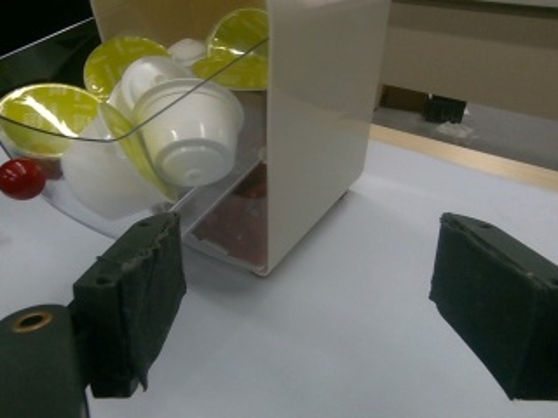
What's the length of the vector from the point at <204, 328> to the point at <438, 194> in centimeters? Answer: 25.3 centimeters
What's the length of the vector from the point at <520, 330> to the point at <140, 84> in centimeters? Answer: 17.8 centimeters
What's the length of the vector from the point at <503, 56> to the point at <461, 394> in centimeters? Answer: 154.3 centimeters
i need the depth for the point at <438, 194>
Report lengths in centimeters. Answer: 36.5 centimeters
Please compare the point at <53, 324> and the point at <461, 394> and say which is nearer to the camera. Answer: the point at <53, 324>
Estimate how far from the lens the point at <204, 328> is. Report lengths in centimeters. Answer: 23.8 centimeters
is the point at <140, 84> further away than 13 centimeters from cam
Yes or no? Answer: yes
